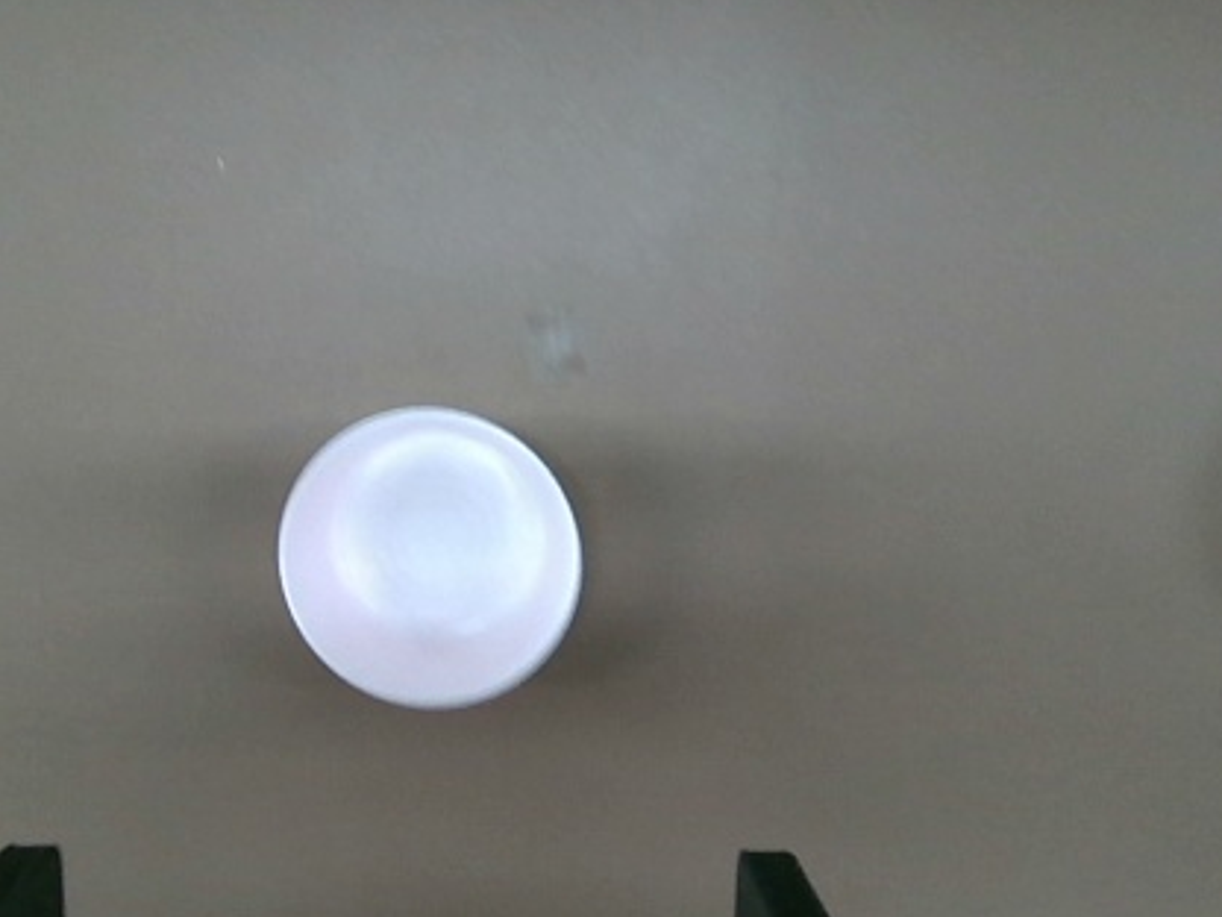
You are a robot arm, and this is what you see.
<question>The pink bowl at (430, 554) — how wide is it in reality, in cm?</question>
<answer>12.6 centimetres</answer>
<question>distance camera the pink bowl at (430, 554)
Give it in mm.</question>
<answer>496 millimetres</answer>
